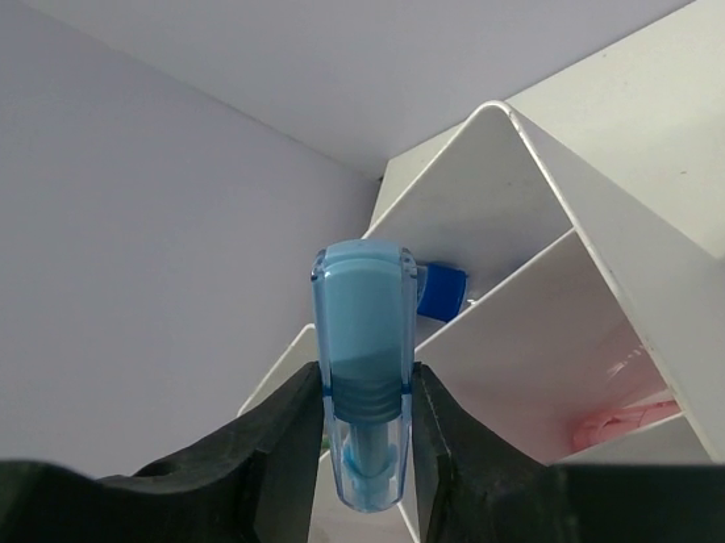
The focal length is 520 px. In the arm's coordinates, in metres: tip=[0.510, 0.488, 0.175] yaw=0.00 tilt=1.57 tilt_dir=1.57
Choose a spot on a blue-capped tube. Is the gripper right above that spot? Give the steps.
Blue-capped tube: pixel (362, 279)
Spot straight below the gripper: (670, 483)
Gap right in the picture ≈ 0.029 m, ignoring height (the point only appears left of the landing spot because of the viewpoint)
Gap up in the picture ≈ 0.006 m
Picture right, in the arm's axes = (cos(yaw), sin(yaw)) = (cos(0.00), sin(0.00)) = (1.000, 0.000)
Picture up, in the arm's axes = (-sin(yaw), cos(yaw)) = (0.000, 1.000)
Move = gap right × picture right + gap up × picture up = 0.029 × (1.000, 0.000) + 0.006 × (0.000, 1.000) = (0.029, 0.006) m
New position = tip + move = (0.510, 0.488) + (0.029, 0.006) = (0.539, 0.494) m
Distance to move = √(0.029² + 0.006²) = 0.030 m
Lined up (within 0.02 m)? 0.030 ≥ 0.02, so no
